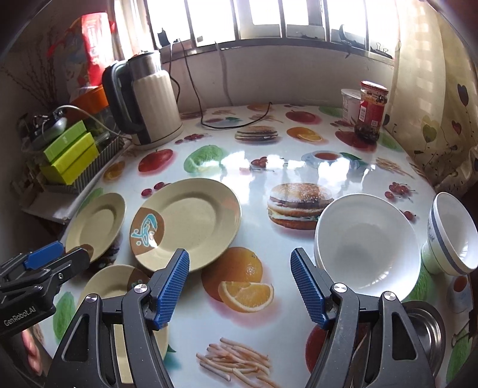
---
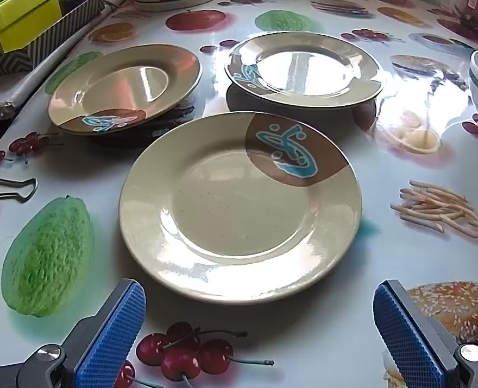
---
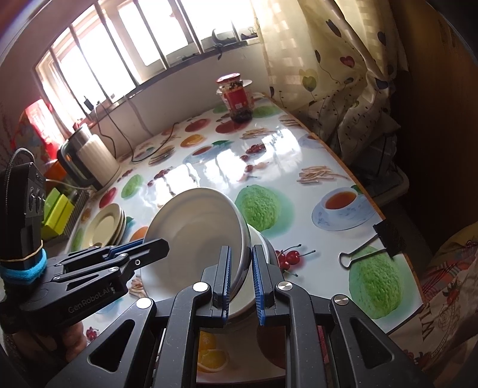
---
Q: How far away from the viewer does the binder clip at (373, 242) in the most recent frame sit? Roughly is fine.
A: 18 centimetres.
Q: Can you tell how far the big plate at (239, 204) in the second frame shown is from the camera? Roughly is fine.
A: 21 centimetres.
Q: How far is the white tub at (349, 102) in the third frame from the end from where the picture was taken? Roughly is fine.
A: 34 centimetres.
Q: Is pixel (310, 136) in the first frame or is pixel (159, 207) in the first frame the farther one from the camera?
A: Pixel (310, 136) in the first frame.
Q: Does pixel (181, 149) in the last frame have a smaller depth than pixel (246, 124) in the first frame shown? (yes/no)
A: No.
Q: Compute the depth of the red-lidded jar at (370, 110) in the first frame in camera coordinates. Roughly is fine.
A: 27 centimetres.
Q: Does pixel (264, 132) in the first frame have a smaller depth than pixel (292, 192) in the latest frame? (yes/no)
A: No.
